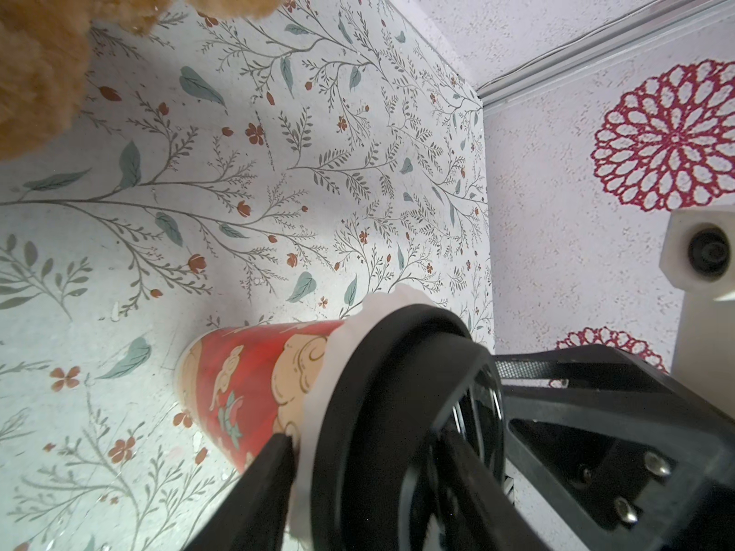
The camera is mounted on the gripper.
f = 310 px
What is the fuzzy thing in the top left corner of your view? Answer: It is something furry and orange-brown, like part of a plush toy.
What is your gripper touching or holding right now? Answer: The gripper is at the rim of a red paper cup with tan cartoon-like patterns.
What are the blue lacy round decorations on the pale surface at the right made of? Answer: They're red, not blue; material unclear.
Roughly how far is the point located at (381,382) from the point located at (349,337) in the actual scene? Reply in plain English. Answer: The point located at (349,337) lies at a distance from the point located at (381,382) of about 1.7 cm.
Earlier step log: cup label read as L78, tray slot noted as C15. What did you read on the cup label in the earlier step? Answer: The cup label was read as L78.
